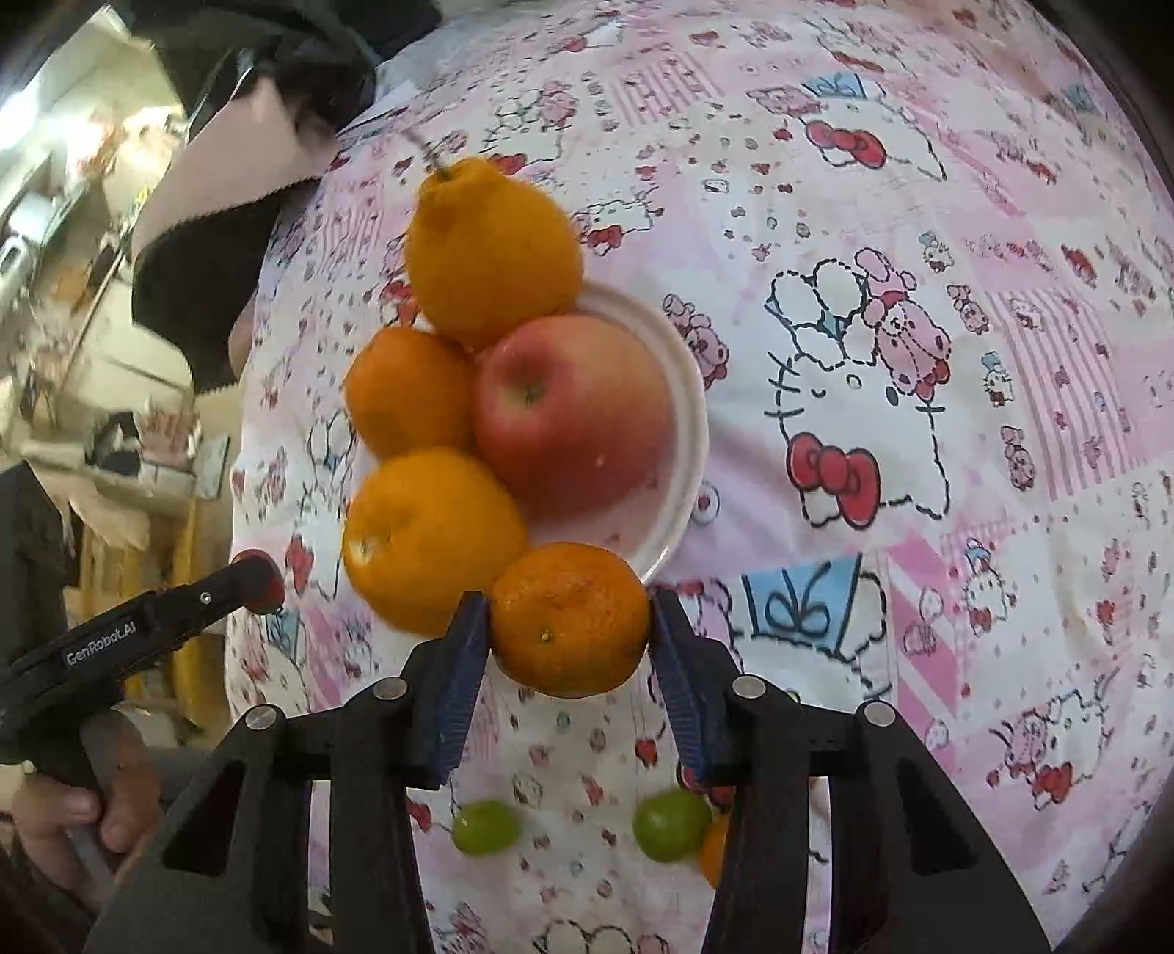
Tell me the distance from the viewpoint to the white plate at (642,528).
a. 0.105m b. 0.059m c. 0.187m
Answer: c.
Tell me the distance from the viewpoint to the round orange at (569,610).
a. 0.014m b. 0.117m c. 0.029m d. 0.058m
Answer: b.
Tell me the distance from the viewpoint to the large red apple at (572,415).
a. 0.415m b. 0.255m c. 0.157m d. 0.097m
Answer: c.
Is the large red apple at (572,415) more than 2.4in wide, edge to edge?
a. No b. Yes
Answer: b.
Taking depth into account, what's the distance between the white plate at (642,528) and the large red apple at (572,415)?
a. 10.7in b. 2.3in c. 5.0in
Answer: b.
